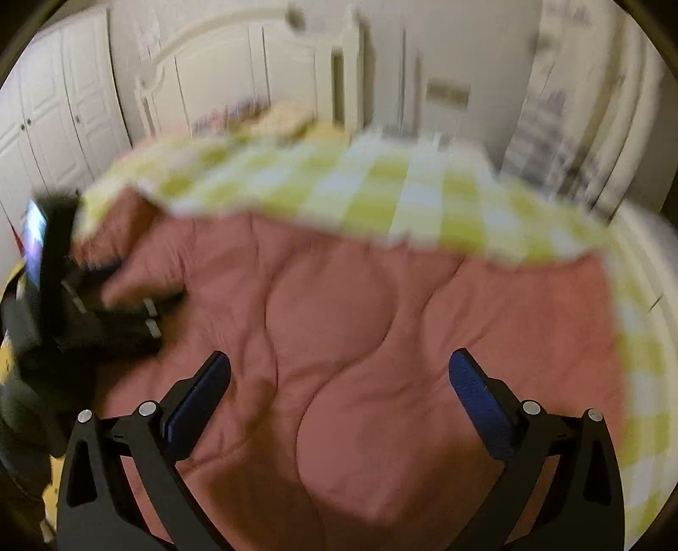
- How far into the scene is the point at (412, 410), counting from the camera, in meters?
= 0.140
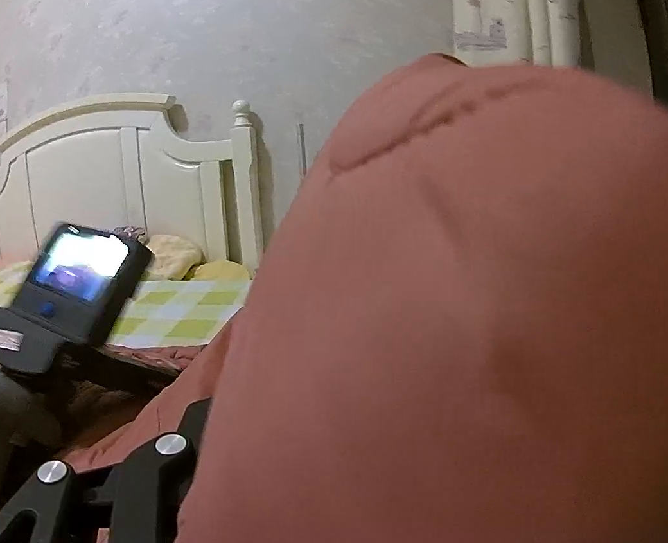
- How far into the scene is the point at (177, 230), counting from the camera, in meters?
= 1.356
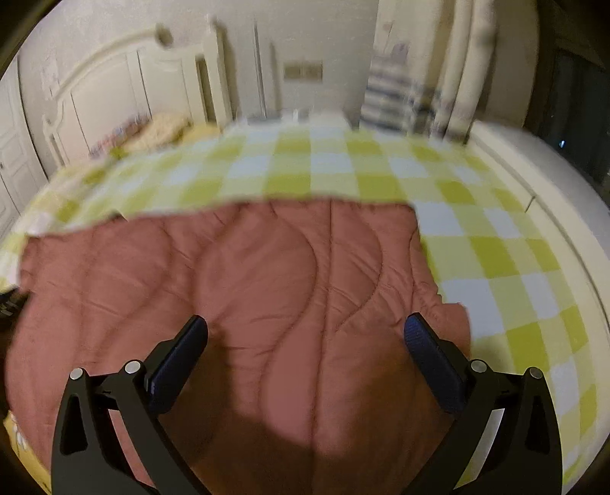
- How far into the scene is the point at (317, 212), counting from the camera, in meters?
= 0.185
